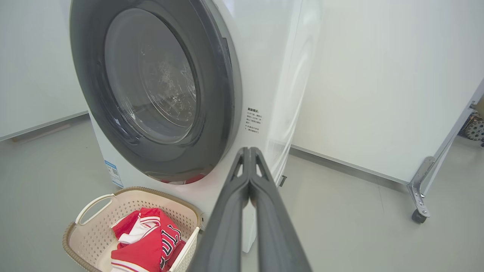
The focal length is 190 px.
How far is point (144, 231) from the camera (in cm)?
53.2
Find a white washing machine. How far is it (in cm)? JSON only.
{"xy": [194, 65], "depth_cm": 32.3}
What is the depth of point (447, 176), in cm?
102.4
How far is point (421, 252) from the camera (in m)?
0.60
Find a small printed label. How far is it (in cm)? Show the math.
Position in the image: (254, 117)
Opposite edges: (252, 132), (255, 109)
Apparent span = √((255 - 252)² + (132 - 109)²) = 23 px
True span ≈ 4.4 cm
Distance from the camera = focal length · true span / apparent span = 190 · 4.4 / 23 = 36.3 cm
